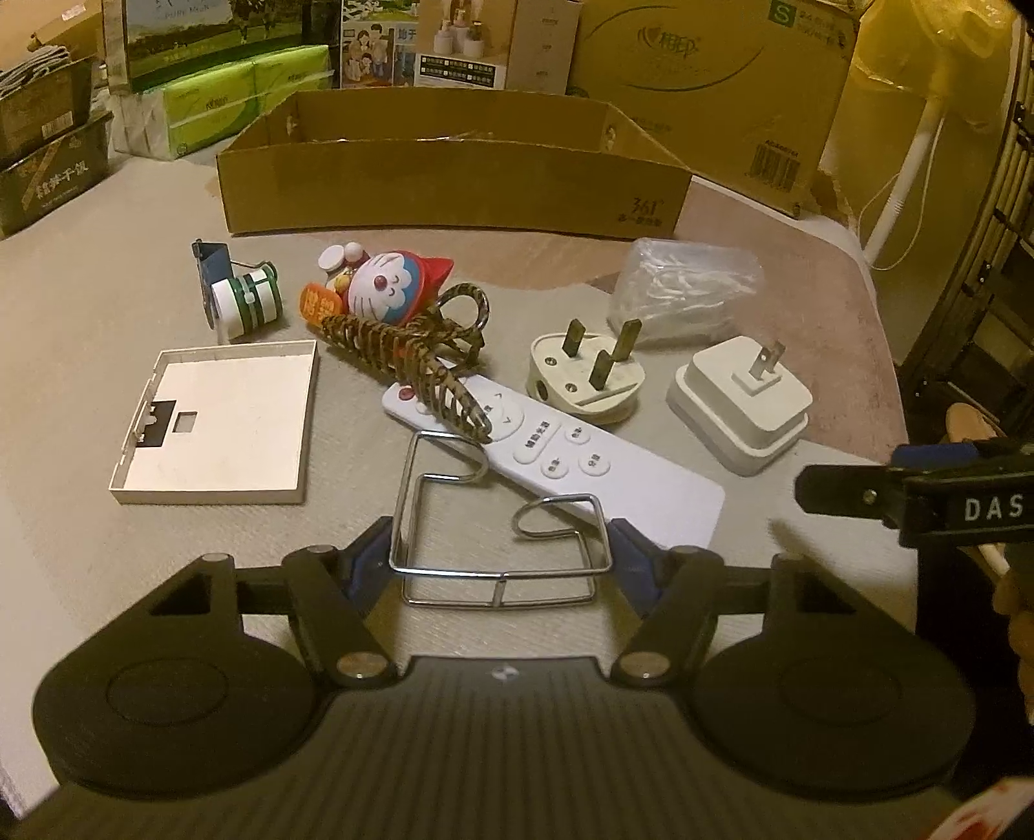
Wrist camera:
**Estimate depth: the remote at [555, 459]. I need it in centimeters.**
around 18.2 cm

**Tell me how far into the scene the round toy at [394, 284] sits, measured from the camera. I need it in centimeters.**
around 20.6 cm

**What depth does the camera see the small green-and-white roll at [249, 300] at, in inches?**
around 8.3 in

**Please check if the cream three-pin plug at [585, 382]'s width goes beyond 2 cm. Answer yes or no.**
yes

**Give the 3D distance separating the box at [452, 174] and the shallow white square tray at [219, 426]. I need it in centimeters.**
around 21.1 cm

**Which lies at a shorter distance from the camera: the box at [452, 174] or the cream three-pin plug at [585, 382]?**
the cream three-pin plug

